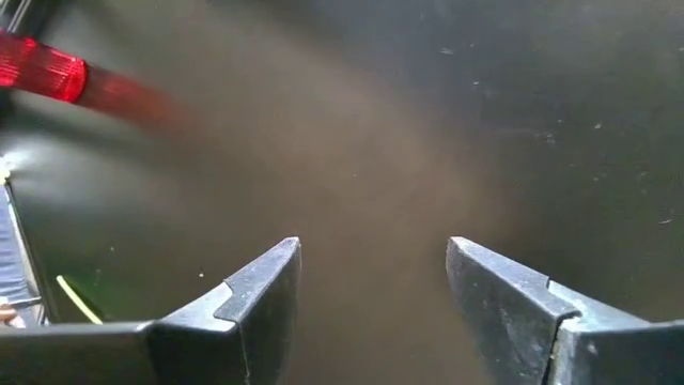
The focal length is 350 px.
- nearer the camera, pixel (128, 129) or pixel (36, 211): Pixel (128, 129)
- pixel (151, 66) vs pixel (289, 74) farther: Pixel (151, 66)
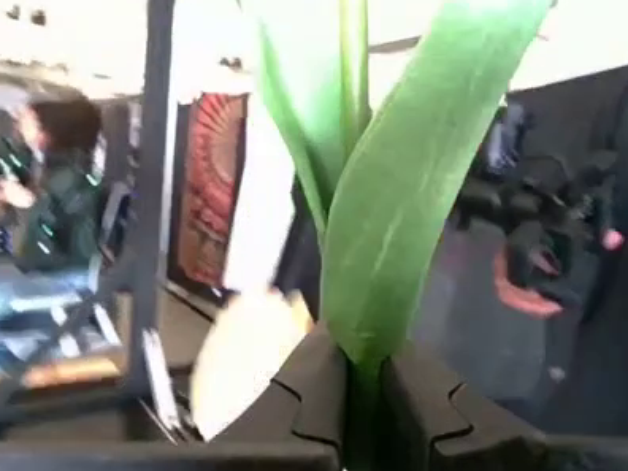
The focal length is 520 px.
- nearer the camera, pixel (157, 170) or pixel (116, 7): Pixel (157, 170)
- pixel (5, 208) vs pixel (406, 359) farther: Pixel (5, 208)
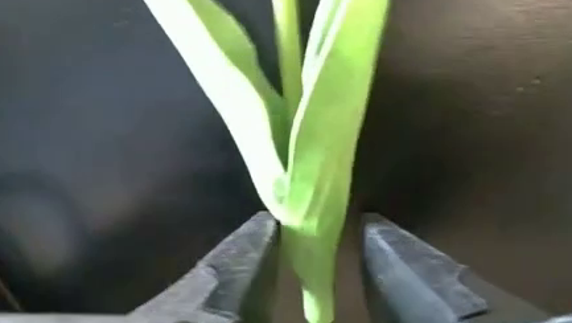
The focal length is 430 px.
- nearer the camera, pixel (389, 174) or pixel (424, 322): Pixel (424, 322)
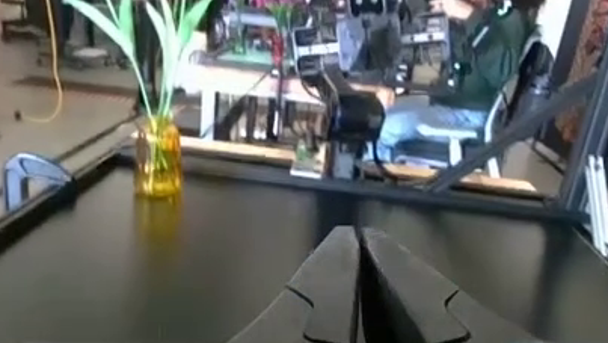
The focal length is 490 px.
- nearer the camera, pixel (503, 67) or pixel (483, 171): Pixel (483, 171)
